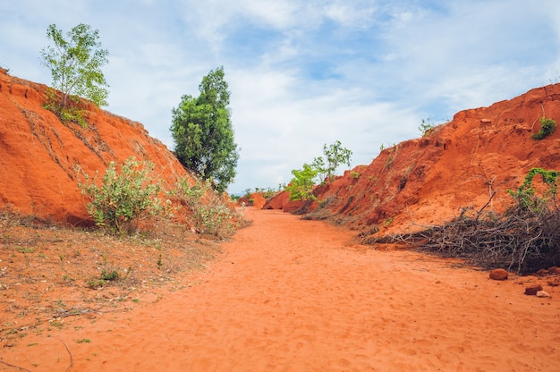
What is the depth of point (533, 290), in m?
5.38
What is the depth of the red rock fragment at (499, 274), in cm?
640.6
